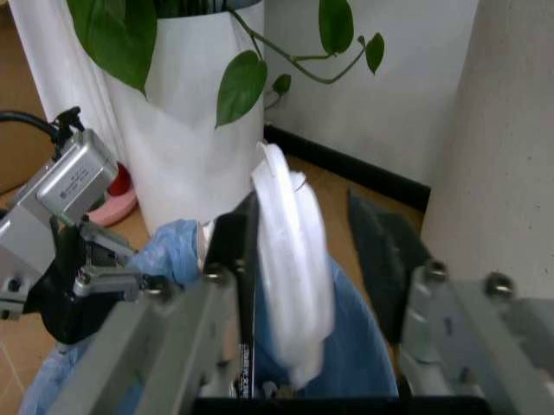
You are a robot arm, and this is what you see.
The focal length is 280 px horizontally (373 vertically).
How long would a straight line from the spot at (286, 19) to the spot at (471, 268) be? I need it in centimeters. Approx. 74.7 centimeters.
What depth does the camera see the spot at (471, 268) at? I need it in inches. Approx. 11.7 inches.
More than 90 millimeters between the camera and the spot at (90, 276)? Yes.
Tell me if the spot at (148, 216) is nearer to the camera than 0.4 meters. No.
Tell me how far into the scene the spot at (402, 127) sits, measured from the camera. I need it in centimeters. Approx. 76.8 centimeters.
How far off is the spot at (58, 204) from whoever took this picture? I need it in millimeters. Approx. 170 millimeters.
